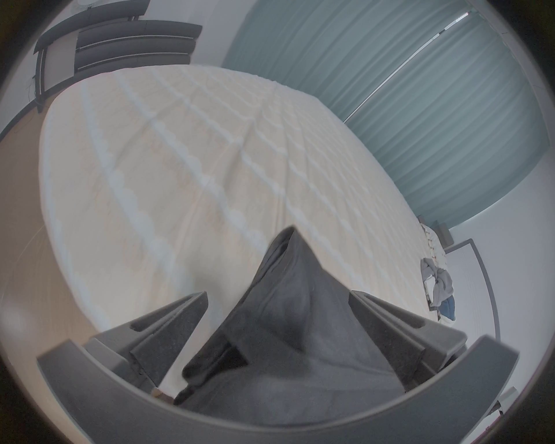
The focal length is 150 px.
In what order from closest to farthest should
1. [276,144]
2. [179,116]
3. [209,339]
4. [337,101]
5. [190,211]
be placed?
[209,339] → [190,211] → [179,116] → [276,144] → [337,101]

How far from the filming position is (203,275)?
0.354ft

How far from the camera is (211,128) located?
0.19 m

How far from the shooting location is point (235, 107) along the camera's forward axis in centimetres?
25.1

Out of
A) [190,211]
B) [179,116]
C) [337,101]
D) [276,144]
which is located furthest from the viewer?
[337,101]

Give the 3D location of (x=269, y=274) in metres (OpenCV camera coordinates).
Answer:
(-0.006, 0.048, 0.135)

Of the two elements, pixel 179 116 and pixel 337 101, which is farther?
pixel 337 101

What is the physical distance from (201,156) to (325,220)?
0.19 meters

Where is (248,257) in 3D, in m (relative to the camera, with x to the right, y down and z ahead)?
(-0.026, 0.033, 0.137)

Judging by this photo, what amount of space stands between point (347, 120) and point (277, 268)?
1560mm

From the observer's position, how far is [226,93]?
0.27 metres

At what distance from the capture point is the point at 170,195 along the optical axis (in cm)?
11.9

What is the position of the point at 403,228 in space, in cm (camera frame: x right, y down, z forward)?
(54.9, 2.9, 53.0)

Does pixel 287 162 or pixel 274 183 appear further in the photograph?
pixel 287 162

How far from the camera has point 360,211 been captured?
320 mm

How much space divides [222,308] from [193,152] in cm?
16.5

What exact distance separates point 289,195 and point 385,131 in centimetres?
150.1

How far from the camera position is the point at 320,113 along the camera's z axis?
660 mm

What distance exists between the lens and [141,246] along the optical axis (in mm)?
90

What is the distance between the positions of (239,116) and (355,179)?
1.145 feet

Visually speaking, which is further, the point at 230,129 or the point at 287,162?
the point at 287,162

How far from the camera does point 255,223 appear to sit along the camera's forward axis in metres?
0.16

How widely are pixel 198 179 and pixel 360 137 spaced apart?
61.29 inches
